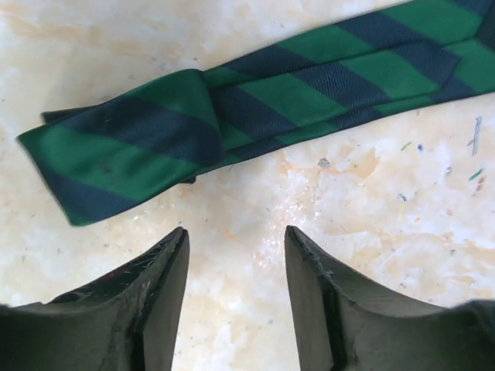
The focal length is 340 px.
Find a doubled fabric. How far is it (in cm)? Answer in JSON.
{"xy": [424, 53], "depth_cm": 19.4}
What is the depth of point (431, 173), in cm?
21.8
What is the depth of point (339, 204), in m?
0.216
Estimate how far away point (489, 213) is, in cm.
22.5
